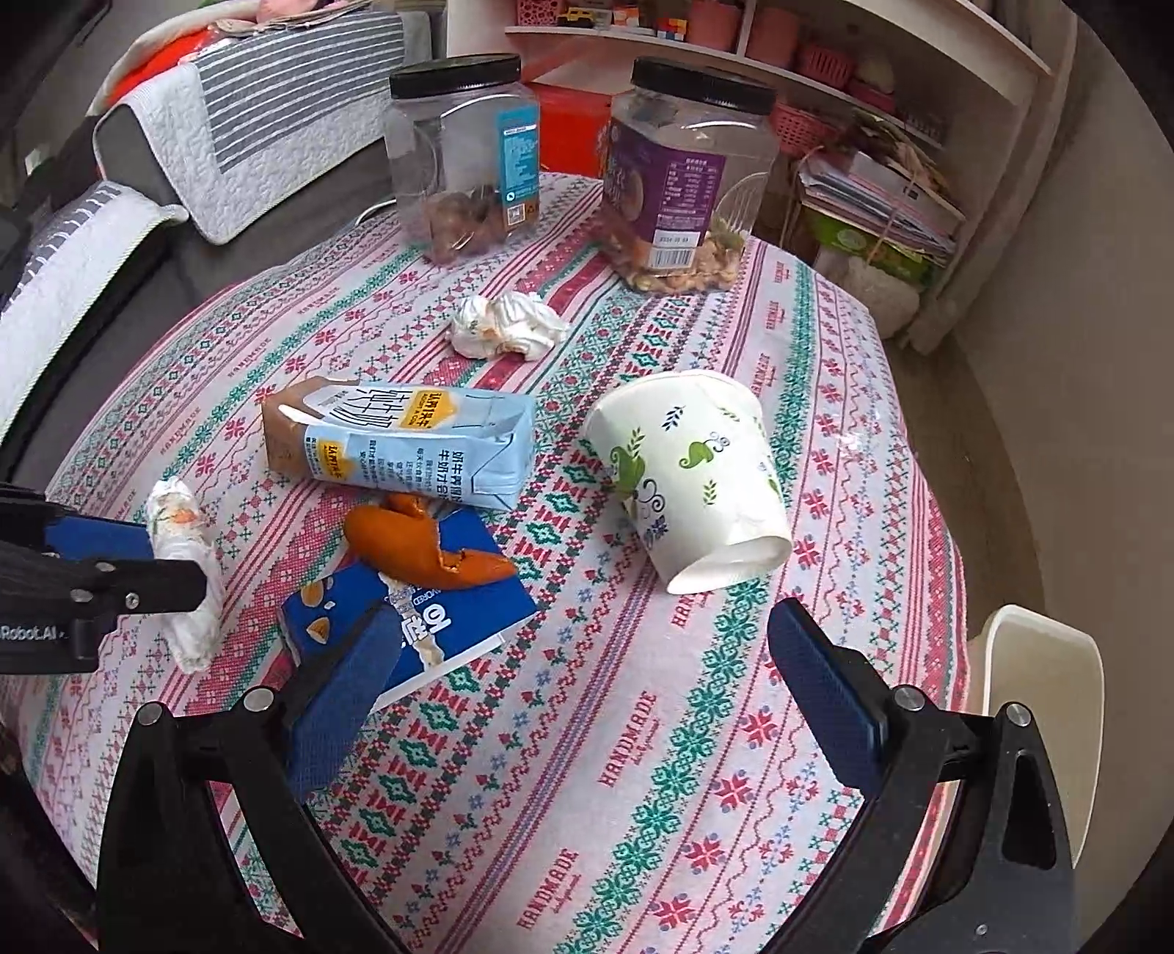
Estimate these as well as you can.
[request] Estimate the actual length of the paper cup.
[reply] 9.7 centimetres
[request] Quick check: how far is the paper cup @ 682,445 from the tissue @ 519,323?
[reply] 12.2 centimetres
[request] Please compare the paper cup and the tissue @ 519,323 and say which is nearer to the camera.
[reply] the paper cup
